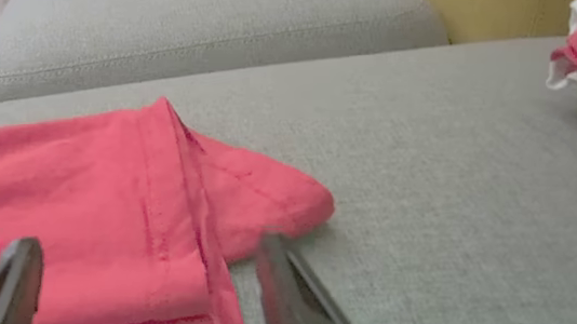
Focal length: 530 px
Q1. So how far away from us is the spot at [111, 320] in this picture (millimeters)?
A1. 150 mm

Q2. is the spot at [468, 270] more distant from the lens than the spot at [457, 13]
Yes or no?
A2. no

Q3. How far from the camera would you say the spot at [272, 260] is (millimeters)?
A3. 100 mm

